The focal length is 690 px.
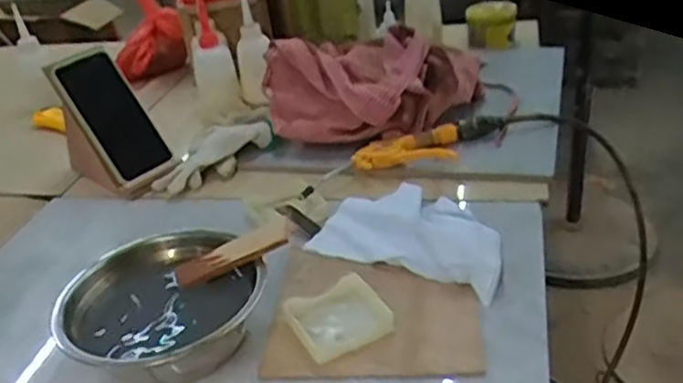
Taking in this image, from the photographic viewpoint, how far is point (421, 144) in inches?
32.94

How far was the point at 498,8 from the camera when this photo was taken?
98.4 cm

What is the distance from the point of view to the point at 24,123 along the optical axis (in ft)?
3.798

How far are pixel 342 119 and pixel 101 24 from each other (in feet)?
6.379

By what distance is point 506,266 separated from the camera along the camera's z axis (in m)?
0.630

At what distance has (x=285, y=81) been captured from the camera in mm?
915

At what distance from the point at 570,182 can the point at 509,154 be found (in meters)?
0.892

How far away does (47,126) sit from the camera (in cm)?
109.2

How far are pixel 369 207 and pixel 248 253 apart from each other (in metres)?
0.161

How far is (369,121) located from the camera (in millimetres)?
860

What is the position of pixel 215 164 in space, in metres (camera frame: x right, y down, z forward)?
(-0.161, -0.034, 0.876)

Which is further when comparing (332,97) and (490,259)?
(332,97)

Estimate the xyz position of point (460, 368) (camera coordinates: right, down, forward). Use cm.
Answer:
(9.4, 14.0, 54.5)

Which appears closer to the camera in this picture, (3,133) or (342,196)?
(342,196)

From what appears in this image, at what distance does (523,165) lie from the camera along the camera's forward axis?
925 millimetres

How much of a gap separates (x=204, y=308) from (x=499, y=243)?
276 millimetres

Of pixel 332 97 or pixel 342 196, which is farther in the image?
pixel 332 97

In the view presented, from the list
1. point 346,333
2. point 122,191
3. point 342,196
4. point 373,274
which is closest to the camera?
point 346,333

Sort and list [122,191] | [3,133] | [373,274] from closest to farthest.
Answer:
1. [373,274]
2. [122,191]
3. [3,133]

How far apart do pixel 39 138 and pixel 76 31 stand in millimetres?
1480

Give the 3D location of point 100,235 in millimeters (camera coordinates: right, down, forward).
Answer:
(-273, 50, 783)

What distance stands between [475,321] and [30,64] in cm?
87.1

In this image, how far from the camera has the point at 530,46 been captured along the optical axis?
1069 mm
